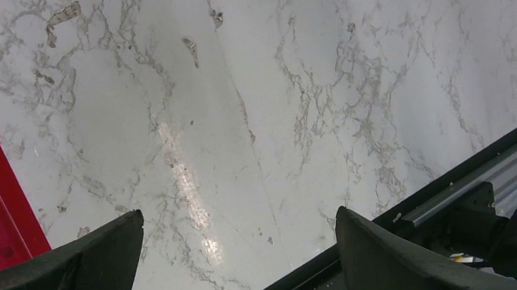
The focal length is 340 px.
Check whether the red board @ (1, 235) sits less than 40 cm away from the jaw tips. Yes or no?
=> Yes
